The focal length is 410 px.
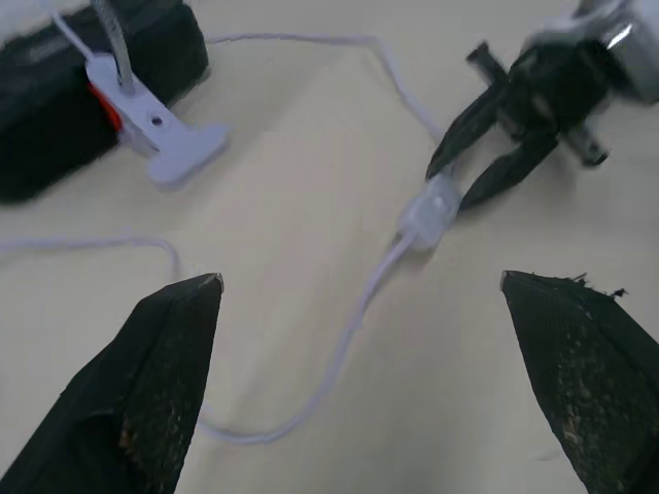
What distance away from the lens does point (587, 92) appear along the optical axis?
221mm

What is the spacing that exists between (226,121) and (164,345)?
0.31 metres

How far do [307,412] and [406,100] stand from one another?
0.27 m

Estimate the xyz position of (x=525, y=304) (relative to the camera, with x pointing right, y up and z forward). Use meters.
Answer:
(0.044, -0.013, 0.091)

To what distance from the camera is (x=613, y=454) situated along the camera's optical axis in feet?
0.21

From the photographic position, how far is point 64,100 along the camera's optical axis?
0.29 m

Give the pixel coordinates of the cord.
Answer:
(340, 350)

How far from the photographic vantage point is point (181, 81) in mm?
366

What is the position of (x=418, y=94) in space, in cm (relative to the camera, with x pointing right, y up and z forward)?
(7.6, 13.3, 34.7)

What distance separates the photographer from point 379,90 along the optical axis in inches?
14.01

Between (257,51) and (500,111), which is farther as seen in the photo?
(257,51)

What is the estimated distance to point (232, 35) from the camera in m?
0.43

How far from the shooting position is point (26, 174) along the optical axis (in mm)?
290

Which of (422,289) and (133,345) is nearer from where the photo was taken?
(133,345)

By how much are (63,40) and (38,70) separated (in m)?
0.04

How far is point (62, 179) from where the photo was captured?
1.035 ft

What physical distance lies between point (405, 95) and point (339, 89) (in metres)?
0.06

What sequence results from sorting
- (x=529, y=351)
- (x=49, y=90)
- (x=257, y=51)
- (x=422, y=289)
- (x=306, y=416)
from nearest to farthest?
(x=529, y=351), (x=306, y=416), (x=422, y=289), (x=49, y=90), (x=257, y=51)
